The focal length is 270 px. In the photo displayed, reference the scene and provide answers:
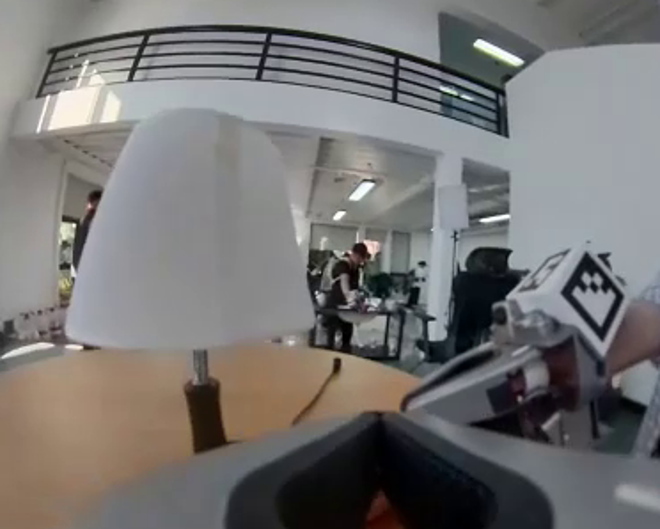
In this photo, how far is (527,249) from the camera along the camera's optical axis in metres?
2.281

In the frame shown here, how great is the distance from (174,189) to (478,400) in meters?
0.216

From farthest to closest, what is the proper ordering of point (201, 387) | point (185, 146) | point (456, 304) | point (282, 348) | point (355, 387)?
point (456, 304) > point (282, 348) > point (355, 387) > point (201, 387) > point (185, 146)

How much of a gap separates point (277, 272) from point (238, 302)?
0.036 m

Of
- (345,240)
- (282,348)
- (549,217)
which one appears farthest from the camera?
(345,240)

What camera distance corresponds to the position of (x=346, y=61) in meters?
2.571

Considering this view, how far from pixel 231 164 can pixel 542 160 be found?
306.7 cm

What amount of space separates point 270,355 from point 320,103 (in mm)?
2542

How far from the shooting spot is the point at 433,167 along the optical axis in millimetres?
3095

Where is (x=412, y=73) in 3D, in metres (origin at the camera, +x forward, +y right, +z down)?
(2.647, 0.880, -2.221)

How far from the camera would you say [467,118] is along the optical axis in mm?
2788

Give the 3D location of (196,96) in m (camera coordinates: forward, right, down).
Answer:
(2.311, -1.332, -1.629)

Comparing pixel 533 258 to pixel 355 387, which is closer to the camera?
pixel 355 387

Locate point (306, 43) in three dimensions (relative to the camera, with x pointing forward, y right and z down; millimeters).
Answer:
(2514, -327, -2417)

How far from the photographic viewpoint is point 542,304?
155mm

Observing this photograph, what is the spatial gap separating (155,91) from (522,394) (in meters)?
3.380

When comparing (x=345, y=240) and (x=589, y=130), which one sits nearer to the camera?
(x=589, y=130)

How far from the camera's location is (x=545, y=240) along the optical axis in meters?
2.041

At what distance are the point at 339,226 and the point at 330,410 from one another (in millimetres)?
4623

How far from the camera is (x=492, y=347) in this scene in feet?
0.633

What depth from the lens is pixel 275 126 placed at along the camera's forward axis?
2476 millimetres

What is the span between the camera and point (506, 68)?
291.2 centimetres
